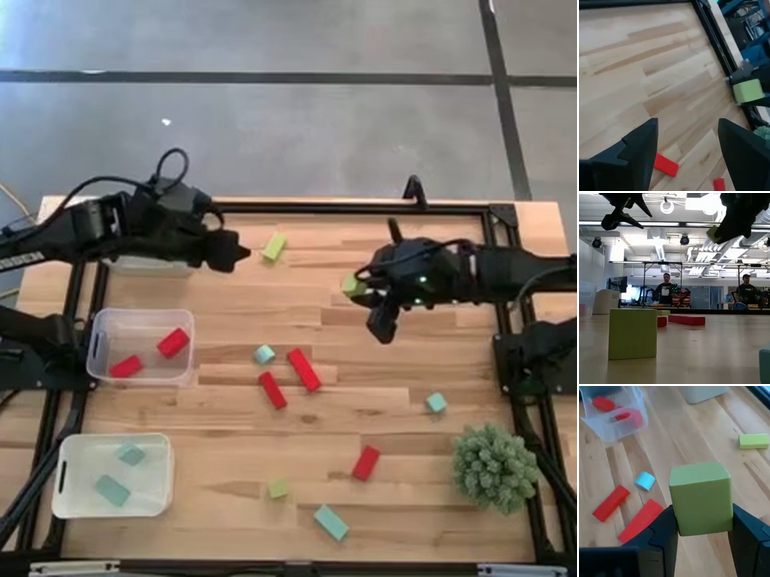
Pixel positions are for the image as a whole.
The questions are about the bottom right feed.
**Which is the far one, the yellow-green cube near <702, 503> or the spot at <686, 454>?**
When the yellow-green cube near <702, 503> and the spot at <686, 454> are compared by camera distance, the farther is the spot at <686, 454>.

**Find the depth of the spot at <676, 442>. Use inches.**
From where the picture was taken, the spot at <676, 442> is about 15.9 inches away.

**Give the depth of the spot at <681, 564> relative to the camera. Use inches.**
In camera coordinates, the spot at <681, 564> has a depth of 11.1 inches.

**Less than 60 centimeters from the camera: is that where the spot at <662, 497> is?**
Yes

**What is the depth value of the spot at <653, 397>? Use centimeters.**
The spot at <653, 397> appears at a camera distance of 49.2 centimeters.

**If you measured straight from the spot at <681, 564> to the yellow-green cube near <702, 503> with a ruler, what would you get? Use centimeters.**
The segment joining the spot at <681, 564> and the yellow-green cube near <702, 503> has a length of 23.3 centimeters.

